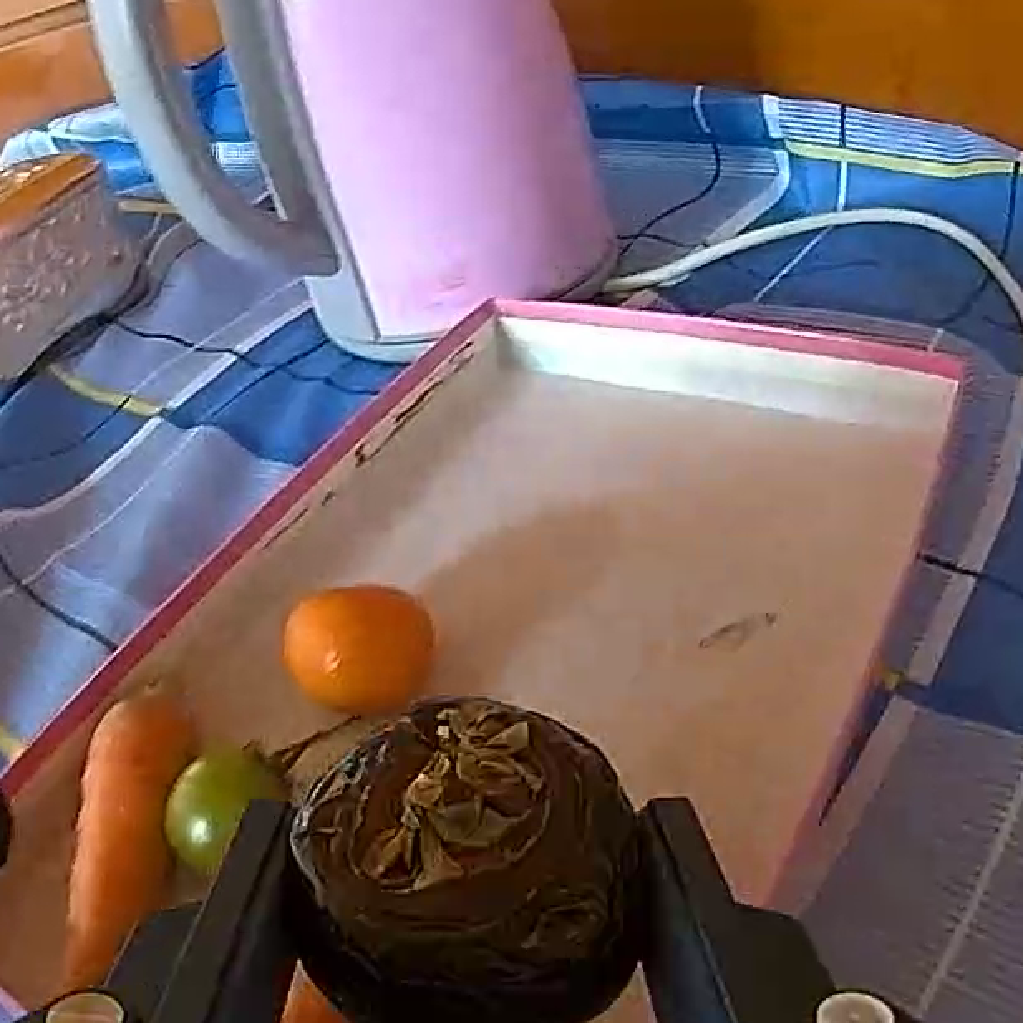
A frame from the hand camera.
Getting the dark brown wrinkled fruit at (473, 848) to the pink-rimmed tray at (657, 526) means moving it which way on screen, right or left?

Right.

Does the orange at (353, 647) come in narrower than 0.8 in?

No.

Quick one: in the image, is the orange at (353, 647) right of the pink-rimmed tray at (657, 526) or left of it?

Left.

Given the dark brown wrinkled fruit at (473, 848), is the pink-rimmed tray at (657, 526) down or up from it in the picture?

Up.

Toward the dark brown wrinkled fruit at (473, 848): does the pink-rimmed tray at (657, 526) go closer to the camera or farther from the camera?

Closer.

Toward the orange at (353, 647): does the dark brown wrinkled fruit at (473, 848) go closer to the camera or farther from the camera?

Farther.

